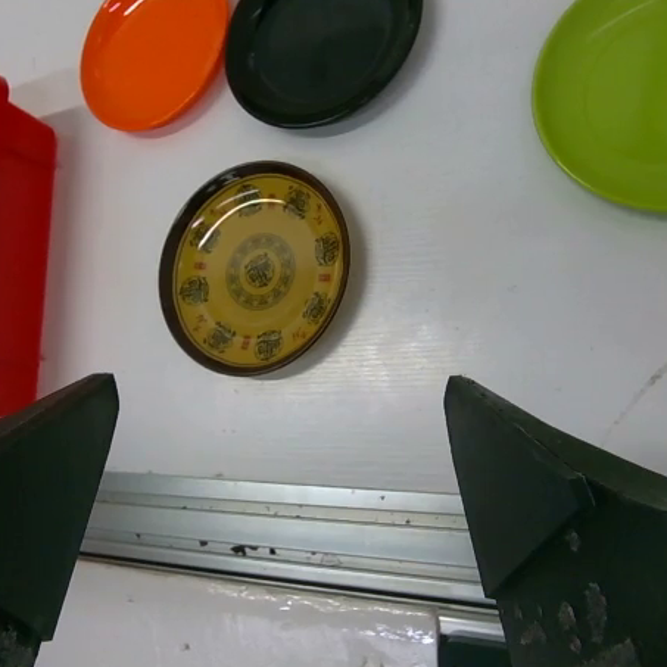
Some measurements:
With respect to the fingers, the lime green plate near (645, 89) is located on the right.
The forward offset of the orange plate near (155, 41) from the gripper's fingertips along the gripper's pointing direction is 0.405 meters.
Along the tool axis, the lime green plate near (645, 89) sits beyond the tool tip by 0.224 meters.
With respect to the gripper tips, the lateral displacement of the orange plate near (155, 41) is 0.119 meters left.
